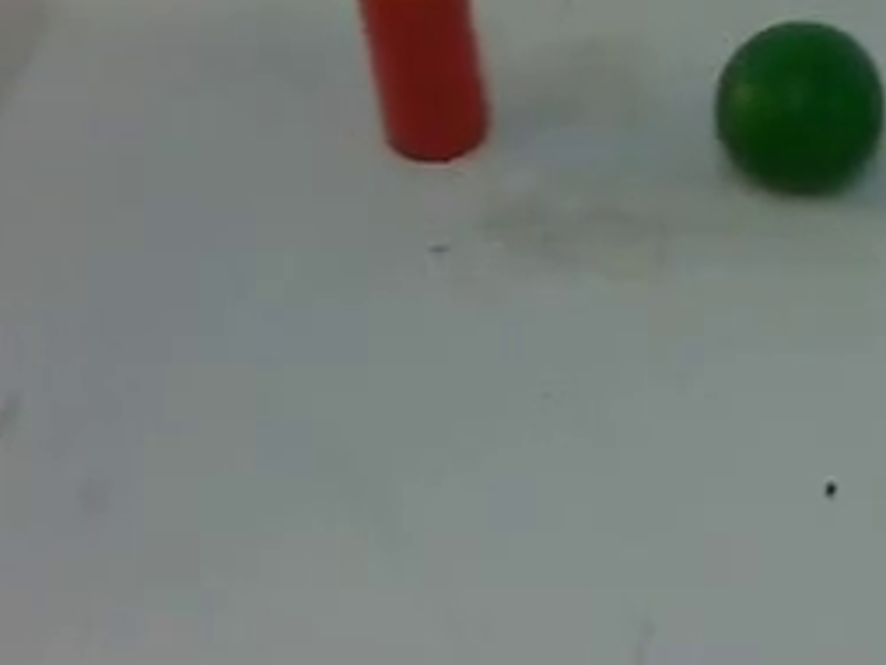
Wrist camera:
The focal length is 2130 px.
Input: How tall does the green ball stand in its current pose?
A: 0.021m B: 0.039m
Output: B
